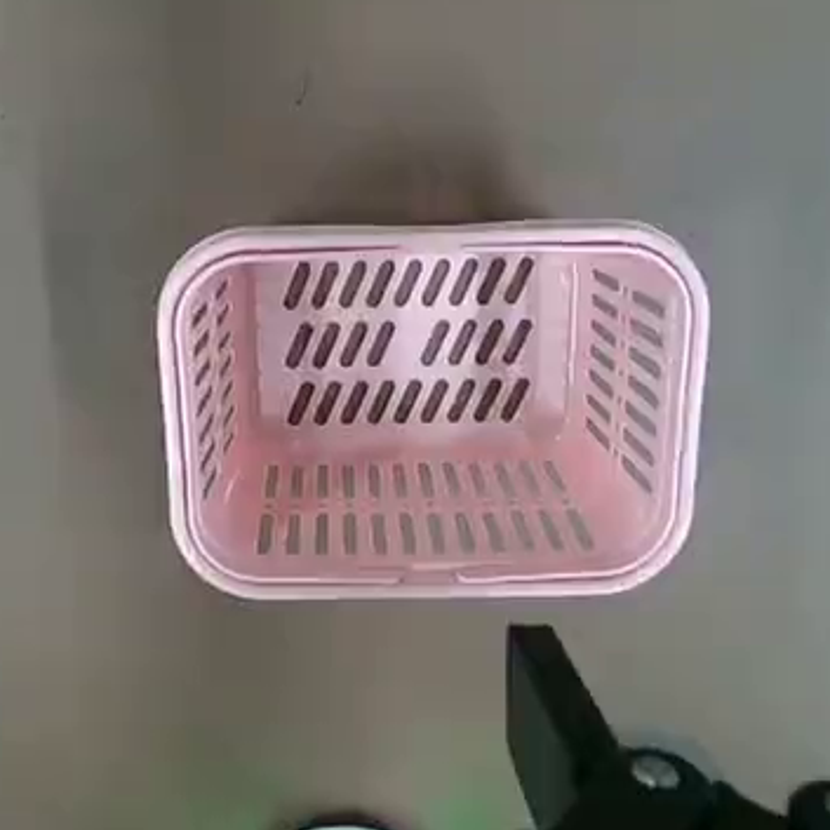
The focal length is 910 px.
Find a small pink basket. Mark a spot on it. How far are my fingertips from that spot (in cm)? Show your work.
Where the fingertips would meet: pixel (251, 633), depth ~ 15.6 cm
Small pink basket: pixel (410, 410), depth ~ 62.2 cm
Ahead = object depth - fingertip depth = 62.2 - 15.6 = 46.6 cm
Right of the fingertips ~ 8.2 cm
Down from the fingertips ~ 1.1 cm
Straight-line distance = sqrt(ahead**2 + right**2 + down**2) = sqrt(46.6**2 + 8.2**2 + 1.1**2) = 47.3 cm
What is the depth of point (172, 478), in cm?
47.9
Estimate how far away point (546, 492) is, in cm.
56.6
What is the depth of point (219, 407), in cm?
54.2
